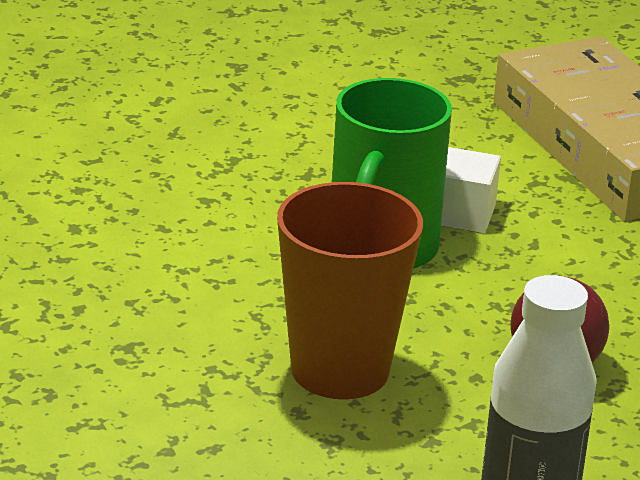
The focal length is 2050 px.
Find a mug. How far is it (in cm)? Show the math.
Location: (396, 151)
Edge pixels: (333, 166), (445, 177)
Apparent size = sqrt((445 - 333)^2 + (177 - 166)^2) = 113 px
True size ≈ 7.0 cm
Depth = focal length * true size / apparent size = 2050 * 7.0 / 113 = 127.0 cm
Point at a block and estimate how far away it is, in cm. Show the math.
Location: (470, 190)
Edge pixels: (466, 230), (474, 152)
Apparent size = sqrt((474 - 466)^2 + (230 - 152)^2) = 78 px
True size ≈ 5.2 cm
Depth = focal length * true size / apparent size = 2050 * 5.2 / 78 = 136.7 cm
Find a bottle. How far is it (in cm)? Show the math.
Location: (542, 389)
Edge pixels: (493, 374), (595, 387)
Apparent size = sqrt((595 - 493)^2 + (387 - 374)^2) = 103 px
True size ≈ 4.9 cm
Depth = focal length * true size / apparent size = 2050 * 4.9 / 103 = 97.5 cm
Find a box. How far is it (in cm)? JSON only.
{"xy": [580, 113], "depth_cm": 137.9}
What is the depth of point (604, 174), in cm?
135.0
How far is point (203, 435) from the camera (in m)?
1.124
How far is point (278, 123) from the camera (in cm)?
143.0
